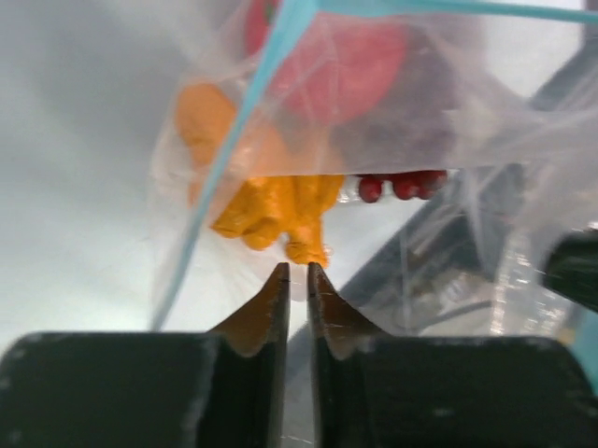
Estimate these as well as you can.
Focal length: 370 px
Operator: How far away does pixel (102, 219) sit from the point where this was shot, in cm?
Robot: 19.0 centimetres
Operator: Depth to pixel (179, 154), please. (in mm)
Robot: 199 millimetres
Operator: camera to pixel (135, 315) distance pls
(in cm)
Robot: 22.2 centimetres
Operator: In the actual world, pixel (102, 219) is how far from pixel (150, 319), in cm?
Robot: 7.5 centimetres
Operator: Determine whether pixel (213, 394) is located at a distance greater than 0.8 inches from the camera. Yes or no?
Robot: yes
